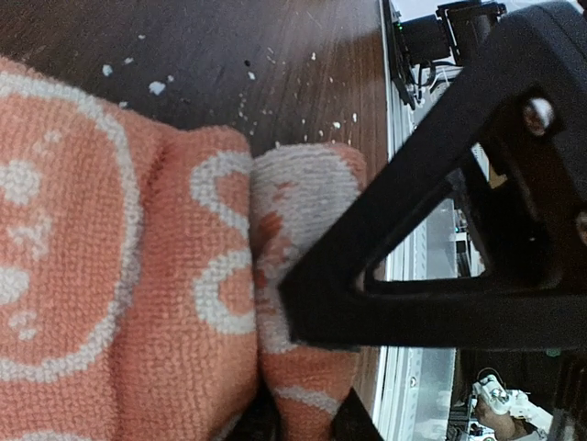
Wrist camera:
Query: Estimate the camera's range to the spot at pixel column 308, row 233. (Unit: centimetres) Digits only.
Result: 7.2
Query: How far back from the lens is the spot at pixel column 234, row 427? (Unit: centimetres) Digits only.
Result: 6.2
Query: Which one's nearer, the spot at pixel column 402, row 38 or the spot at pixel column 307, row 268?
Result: spot at pixel column 307, row 268
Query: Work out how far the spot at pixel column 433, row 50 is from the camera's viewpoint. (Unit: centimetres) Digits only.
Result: 32.2
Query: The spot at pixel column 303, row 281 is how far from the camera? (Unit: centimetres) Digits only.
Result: 6.6
